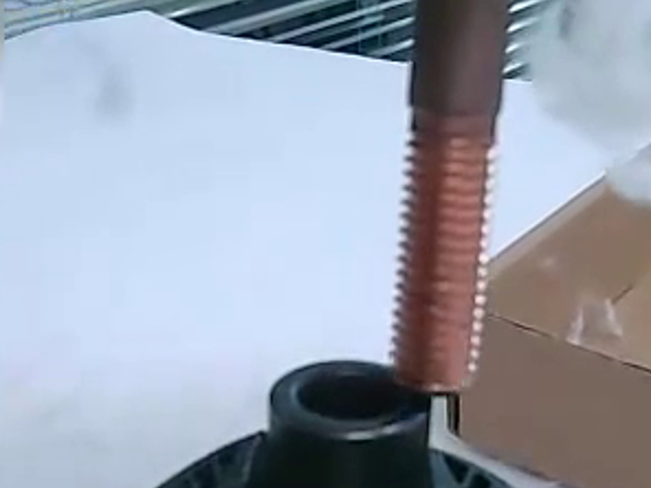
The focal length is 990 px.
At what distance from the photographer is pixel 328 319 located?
12.52 inches

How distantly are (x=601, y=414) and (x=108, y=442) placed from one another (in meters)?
0.132

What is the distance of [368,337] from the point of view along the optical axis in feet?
1.001

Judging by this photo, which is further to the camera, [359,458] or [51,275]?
[51,275]

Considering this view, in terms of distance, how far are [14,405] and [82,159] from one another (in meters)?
0.208

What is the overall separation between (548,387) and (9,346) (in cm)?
18.1

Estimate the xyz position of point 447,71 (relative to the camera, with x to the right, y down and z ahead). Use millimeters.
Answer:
(12, -17, 98)

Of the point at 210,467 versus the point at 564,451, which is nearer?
the point at 210,467

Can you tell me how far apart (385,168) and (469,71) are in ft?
1.106

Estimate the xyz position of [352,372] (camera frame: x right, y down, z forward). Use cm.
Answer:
(0.3, 1.6, 12.3)

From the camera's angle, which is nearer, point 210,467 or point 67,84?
point 210,467

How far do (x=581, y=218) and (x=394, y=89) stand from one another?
26.9 centimetres

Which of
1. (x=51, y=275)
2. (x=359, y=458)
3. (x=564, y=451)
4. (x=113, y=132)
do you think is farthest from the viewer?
(x=113, y=132)

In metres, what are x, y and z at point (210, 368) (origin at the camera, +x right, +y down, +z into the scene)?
(-0.035, 0.037, 0.298)

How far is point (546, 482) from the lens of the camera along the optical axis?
9.22 inches

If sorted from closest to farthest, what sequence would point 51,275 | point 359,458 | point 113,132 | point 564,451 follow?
point 359,458 < point 564,451 < point 51,275 < point 113,132

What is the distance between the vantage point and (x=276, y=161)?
453mm

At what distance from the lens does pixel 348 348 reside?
301mm

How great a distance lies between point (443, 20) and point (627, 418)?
0.141 meters

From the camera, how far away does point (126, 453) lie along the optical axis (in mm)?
263

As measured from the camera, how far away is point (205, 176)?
17.43 inches

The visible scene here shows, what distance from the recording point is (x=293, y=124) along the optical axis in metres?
0.500

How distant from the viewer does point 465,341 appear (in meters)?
0.110
